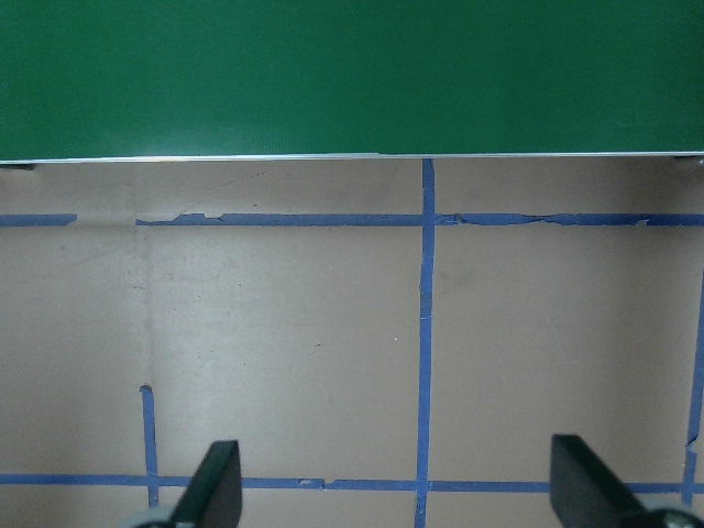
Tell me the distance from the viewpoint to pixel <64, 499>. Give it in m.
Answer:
Depth: 0.474 m.
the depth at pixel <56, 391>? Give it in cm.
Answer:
Somewhere near 46.0 cm.
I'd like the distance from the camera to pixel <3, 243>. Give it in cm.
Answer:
The camera is 44.4 cm from pixel <3, 243>.
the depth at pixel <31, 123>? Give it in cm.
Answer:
35.9 cm or so.
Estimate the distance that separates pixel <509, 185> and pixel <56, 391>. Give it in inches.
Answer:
Roughly 17.2 in.
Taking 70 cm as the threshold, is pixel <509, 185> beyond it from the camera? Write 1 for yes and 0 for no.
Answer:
0
